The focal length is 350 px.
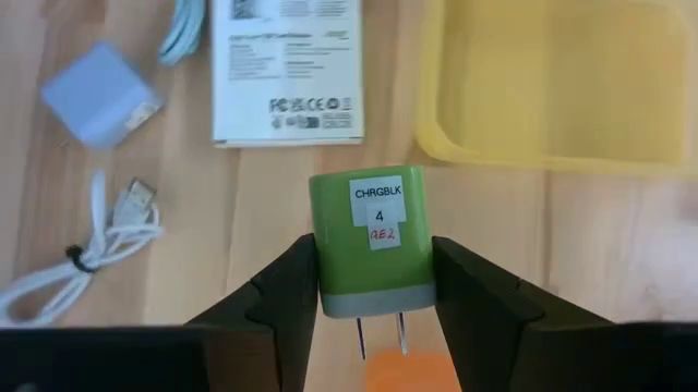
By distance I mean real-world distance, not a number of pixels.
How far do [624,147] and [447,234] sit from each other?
0.416 feet

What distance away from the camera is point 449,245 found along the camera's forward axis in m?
0.099

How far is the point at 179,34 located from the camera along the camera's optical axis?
0.203 m

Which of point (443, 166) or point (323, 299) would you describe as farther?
point (443, 166)

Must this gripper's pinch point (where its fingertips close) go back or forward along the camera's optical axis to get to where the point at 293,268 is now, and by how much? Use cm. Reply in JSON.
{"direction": "back", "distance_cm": 2.9}

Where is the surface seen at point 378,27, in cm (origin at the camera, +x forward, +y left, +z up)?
(21.1, -1.8, 10.1)

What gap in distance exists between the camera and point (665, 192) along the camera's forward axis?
0.214 meters

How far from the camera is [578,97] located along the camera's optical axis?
0.219 meters

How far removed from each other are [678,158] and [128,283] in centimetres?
33.6

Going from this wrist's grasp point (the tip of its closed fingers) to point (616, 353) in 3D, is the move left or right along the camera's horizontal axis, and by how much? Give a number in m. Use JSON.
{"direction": "right", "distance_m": 0.023}

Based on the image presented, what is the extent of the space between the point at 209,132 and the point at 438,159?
0.133 metres

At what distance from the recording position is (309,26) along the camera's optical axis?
0.652 feet

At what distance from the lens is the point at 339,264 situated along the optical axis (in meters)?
0.094

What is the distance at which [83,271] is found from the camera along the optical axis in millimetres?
196

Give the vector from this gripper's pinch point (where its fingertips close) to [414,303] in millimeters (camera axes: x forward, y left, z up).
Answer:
(-15, -7, -10)

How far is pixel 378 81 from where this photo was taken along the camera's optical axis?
0.210 meters

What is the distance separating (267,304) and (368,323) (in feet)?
0.496

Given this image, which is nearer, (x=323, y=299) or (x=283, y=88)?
(x=323, y=299)

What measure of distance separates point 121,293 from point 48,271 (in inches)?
1.64

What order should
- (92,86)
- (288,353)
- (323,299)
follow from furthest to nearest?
(92,86) → (323,299) → (288,353)

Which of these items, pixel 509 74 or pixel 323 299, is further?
pixel 509 74

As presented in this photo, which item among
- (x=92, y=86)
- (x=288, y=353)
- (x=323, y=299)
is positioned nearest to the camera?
(x=288, y=353)

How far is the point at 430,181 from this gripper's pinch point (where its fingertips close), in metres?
0.109

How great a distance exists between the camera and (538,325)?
60mm

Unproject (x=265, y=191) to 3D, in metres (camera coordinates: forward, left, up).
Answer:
(0.204, 0.048, 0.003)

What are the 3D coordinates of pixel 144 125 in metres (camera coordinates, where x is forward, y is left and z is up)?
(0.204, 0.118, 0.041)

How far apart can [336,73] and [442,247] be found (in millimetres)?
134
